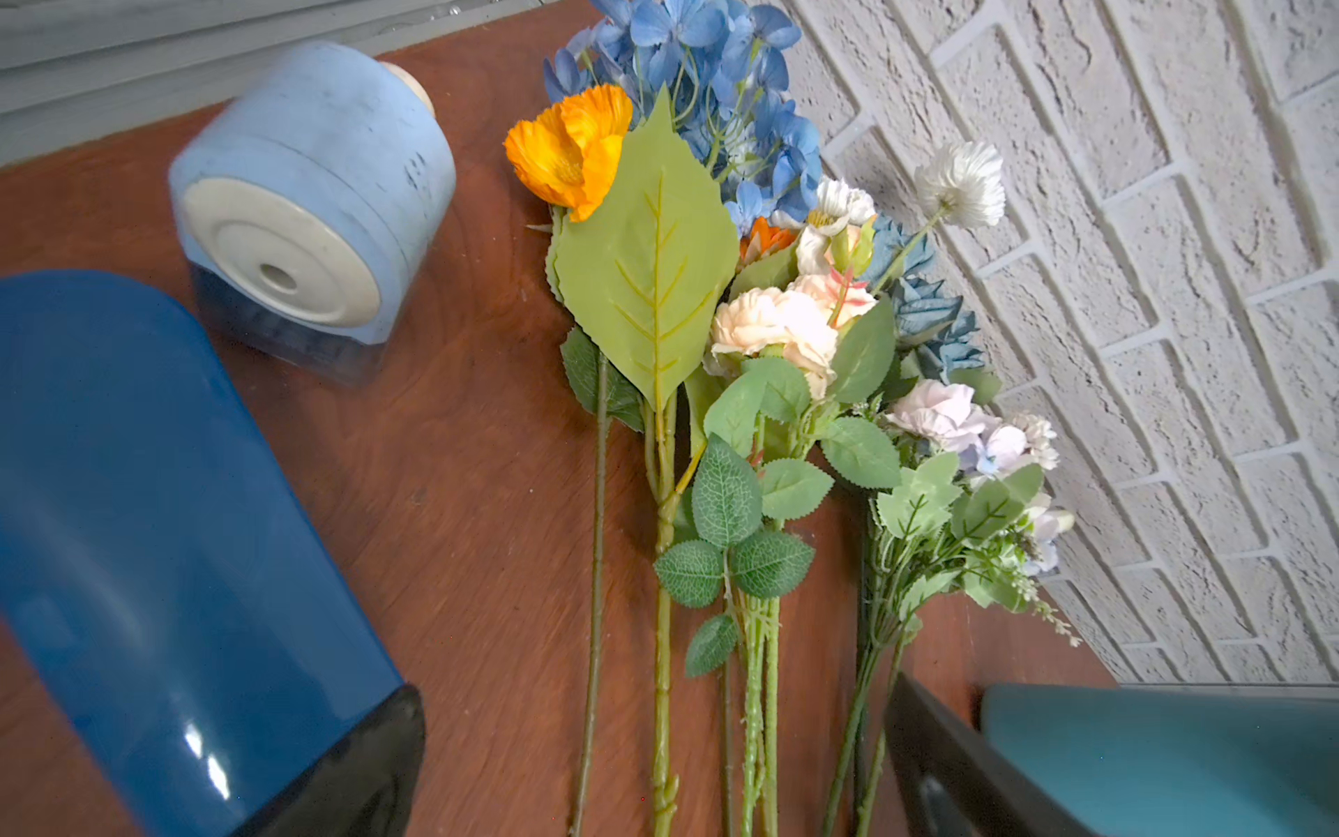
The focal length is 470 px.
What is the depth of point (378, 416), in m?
0.192
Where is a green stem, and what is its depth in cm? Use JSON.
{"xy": [602, 381], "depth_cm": 23.4}
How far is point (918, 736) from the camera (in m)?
0.082
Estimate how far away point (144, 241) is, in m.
0.161
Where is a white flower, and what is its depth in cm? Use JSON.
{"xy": [959, 184], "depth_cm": 33.4}
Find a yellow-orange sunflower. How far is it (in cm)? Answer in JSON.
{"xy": [565, 149], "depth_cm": 20.1}
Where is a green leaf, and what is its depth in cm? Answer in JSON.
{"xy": [769, 562], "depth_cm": 22.6}
